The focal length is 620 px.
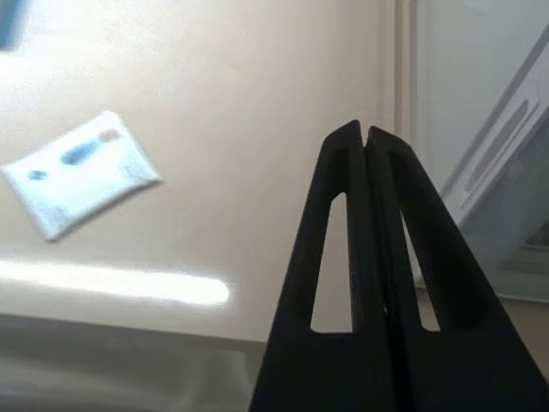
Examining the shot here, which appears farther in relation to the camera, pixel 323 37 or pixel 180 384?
pixel 180 384

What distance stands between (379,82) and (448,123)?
0.176m

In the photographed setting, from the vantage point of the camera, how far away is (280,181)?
0.644m

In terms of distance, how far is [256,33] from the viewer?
0.724 metres

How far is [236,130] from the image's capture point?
66.8 centimetres

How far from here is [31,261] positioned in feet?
1.952

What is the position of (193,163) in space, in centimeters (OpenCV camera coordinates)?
(-8.3, -4.5, 64.7)

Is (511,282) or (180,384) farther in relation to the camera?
(180,384)

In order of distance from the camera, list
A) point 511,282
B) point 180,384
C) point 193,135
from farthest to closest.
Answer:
point 180,384 → point 193,135 → point 511,282

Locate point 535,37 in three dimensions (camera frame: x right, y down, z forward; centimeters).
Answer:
(15.8, -10.2, 36.1)

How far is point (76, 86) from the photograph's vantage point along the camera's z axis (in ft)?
2.222

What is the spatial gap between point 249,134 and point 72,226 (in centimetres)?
20.2

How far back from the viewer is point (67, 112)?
2.178 ft

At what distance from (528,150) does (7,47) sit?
574 millimetres

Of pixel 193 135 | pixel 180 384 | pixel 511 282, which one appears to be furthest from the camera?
pixel 180 384

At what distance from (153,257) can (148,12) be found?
12.00 inches

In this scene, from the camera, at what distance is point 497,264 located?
53.5 centimetres

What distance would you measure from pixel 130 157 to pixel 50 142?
3.35 inches

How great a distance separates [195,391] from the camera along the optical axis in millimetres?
1022

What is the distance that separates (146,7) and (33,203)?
0.273 meters

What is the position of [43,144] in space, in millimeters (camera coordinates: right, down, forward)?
(-237, -64, 647)

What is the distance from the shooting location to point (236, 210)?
2.061 ft

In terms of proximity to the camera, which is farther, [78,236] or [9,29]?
[9,29]
